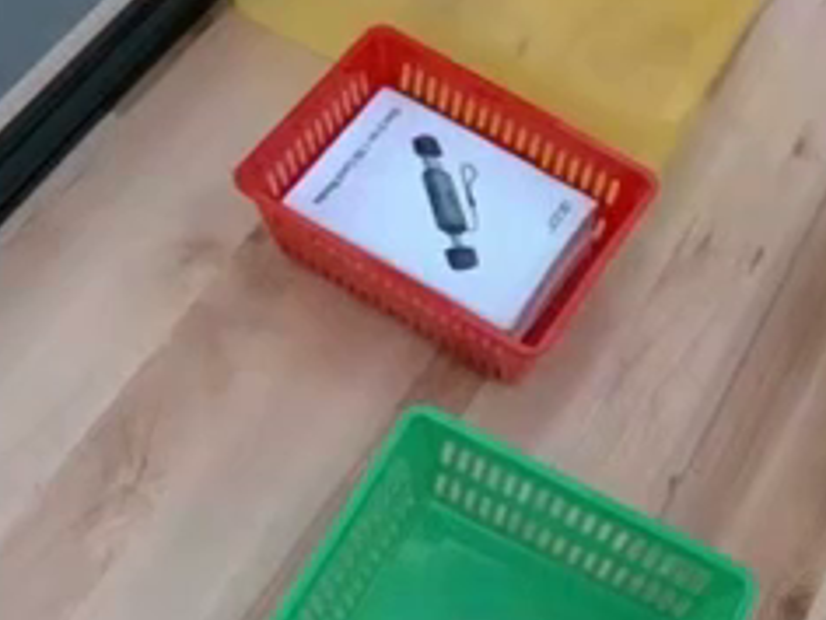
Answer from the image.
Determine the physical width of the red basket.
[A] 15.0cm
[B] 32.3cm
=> A
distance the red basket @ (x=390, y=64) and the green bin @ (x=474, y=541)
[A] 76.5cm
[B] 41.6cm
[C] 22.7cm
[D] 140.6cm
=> C
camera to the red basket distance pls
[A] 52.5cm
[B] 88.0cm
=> A
